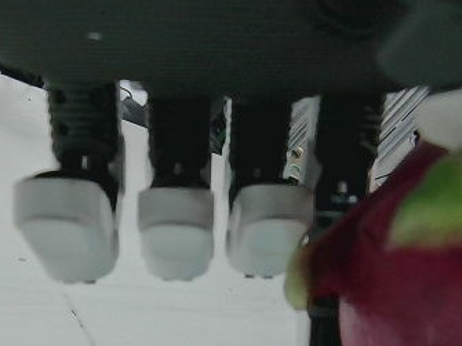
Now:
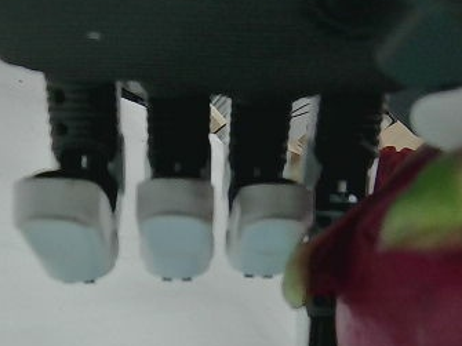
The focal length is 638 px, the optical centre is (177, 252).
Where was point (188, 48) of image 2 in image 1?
on the gripper
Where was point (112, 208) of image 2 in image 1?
on the gripper
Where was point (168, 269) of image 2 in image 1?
moved
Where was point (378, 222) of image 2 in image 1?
on the gripper
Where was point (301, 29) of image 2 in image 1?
on the gripper
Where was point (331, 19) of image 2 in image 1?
on the gripper
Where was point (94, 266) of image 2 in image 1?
moved
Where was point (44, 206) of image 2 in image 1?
moved
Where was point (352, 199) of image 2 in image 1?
on the gripper
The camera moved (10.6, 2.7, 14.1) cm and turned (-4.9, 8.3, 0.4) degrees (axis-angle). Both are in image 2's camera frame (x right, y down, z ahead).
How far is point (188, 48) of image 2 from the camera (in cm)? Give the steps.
Match in image 1: it moves with the camera, so can't triangulate
Depth ≈ 9.2 cm
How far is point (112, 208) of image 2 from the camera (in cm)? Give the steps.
Match in image 1: it moves with the camera, so can't triangulate
Depth ≈ 13.7 cm
